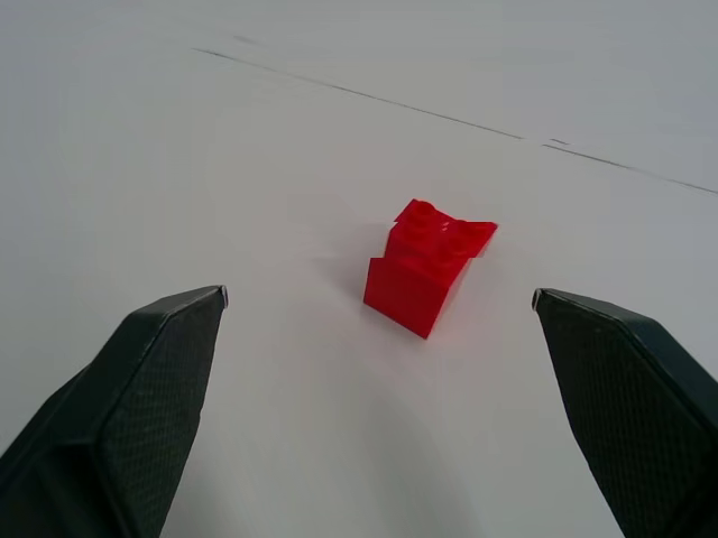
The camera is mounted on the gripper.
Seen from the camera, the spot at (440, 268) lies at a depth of 14.1 cm.
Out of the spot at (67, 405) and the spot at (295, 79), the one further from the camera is the spot at (295, 79).
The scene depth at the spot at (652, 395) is 6.2 cm.
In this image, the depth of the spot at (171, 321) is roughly 7.1 cm.
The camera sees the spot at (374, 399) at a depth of 14.3 cm.
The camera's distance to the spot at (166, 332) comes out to 7.0 cm.
